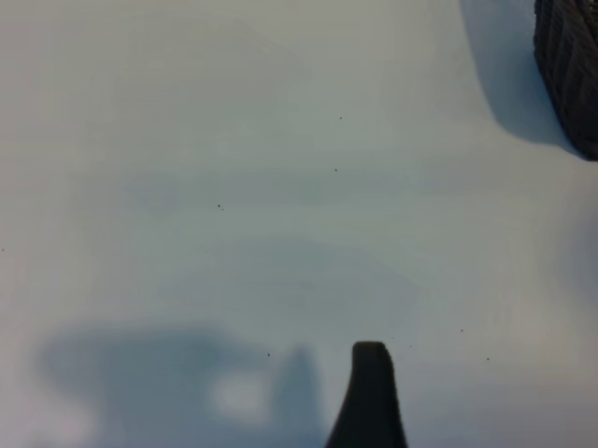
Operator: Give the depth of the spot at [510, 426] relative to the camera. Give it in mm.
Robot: around 246 millimetres
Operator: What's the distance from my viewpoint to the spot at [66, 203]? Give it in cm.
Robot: around 30 centimetres
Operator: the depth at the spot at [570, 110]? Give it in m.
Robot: around 0.32 metres
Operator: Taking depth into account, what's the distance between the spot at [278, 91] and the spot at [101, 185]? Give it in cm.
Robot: around 14 centimetres
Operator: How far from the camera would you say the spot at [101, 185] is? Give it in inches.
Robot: around 12 inches
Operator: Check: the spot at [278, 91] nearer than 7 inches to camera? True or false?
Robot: false
